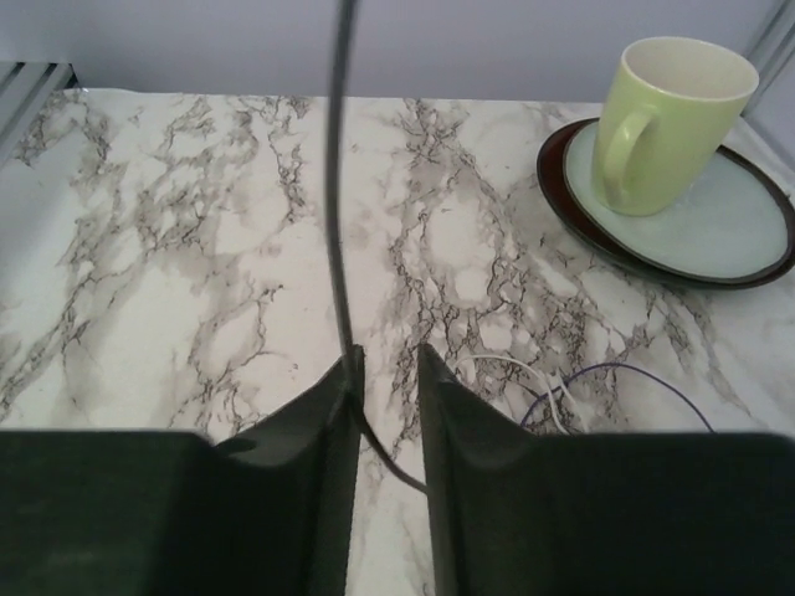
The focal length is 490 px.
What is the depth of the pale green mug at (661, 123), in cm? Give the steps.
Real size ≈ 7.9 cm
Endpoints: (610, 91), (711, 154)
Apparent size = √((711 - 610)² + (154 - 91)²) = 119 px
Distance = focal length × real size / apparent size = 490 × 7.9 / 119 = 32.5 cm
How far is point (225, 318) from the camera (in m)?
0.31
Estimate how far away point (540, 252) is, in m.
0.37
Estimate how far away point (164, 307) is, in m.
0.31
